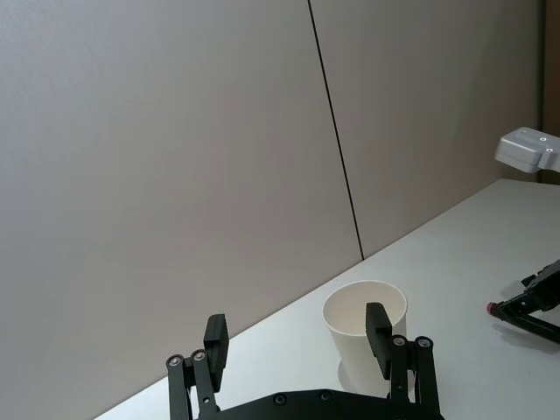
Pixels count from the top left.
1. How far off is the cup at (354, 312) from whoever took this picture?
38.8 cm or so.
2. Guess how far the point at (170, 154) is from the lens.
43.8 cm from the camera.
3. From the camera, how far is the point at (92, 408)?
It's 44.6 cm away.
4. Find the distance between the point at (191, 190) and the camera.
The camera is 46.0 cm from the point at (191, 190).
